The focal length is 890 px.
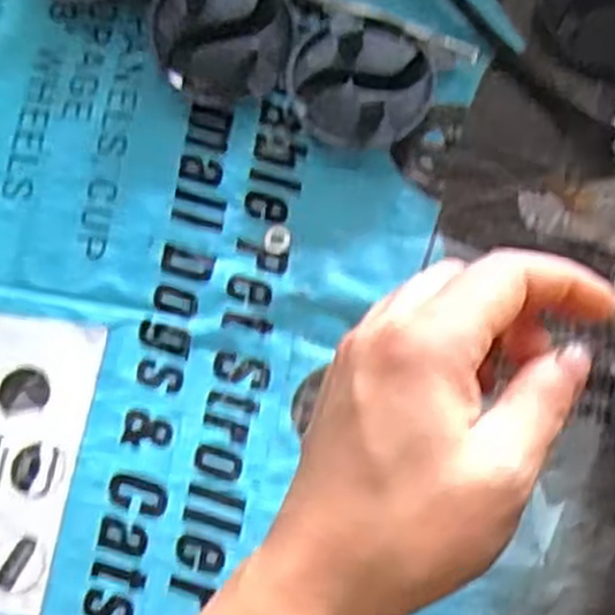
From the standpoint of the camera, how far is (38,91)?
374mm

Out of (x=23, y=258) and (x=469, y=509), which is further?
(x=23, y=258)

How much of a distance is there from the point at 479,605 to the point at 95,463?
146 mm

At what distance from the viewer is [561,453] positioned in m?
0.325

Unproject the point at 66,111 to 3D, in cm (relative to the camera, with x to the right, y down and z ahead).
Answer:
(-9.6, -7.9, 37.0)

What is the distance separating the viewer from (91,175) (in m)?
0.364

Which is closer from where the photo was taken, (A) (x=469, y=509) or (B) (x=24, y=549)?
(A) (x=469, y=509)

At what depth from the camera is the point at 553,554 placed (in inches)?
12.29

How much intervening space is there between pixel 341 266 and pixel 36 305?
11.7cm

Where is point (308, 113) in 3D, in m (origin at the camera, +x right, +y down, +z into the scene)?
(0.001, -0.076, 0.352)

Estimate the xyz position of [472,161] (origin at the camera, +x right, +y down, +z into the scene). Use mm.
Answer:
(67, -58, 353)

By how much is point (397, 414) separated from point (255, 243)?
0.136 metres

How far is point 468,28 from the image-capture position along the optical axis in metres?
0.364

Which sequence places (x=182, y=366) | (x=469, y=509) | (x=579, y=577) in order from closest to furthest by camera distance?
(x=469, y=509) < (x=579, y=577) < (x=182, y=366)

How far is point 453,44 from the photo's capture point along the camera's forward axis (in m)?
0.361

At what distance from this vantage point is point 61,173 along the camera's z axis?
36.4 cm

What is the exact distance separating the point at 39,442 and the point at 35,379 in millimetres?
24

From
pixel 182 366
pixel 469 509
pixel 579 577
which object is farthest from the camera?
pixel 182 366

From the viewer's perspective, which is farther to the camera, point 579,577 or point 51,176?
point 51,176

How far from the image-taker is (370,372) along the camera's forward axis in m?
0.247

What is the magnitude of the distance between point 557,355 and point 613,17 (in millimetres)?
168

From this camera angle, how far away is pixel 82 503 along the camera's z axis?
0.325m

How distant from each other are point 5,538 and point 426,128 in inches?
8.62
